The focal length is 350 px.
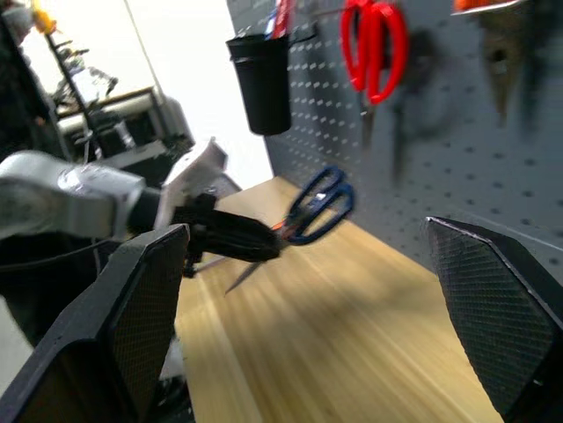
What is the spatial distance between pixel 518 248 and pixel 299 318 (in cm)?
34.9

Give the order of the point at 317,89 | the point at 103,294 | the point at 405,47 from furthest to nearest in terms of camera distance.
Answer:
the point at 317,89
the point at 405,47
the point at 103,294

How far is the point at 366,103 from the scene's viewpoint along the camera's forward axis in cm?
35.4

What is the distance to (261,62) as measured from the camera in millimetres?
414

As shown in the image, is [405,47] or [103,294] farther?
[405,47]

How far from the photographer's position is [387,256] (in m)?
0.449

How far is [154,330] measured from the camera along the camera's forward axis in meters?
0.075

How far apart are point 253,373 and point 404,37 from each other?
33.7 centimetres

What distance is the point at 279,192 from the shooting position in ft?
2.392

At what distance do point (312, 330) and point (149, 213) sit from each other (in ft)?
0.691

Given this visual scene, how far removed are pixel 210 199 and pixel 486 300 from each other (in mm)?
268

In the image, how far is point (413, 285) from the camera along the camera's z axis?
39.1 centimetres

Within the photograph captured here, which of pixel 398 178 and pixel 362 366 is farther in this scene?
pixel 398 178

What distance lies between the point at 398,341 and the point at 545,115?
226 mm

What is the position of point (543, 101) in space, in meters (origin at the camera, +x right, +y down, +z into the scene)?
(0.169, -0.070, 0.218)

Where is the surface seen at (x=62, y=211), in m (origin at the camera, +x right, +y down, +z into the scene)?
(-0.191, 0.000, 0.307)

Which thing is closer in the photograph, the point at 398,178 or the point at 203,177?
the point at 203,177

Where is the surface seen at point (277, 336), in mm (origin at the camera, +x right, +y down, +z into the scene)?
(1, 140, 389)

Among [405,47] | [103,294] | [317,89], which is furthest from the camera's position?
[317,89]

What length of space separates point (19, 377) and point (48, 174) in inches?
12.08

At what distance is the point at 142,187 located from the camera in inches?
13.20

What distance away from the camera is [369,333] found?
0.353 meters

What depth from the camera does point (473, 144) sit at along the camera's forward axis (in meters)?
0.278
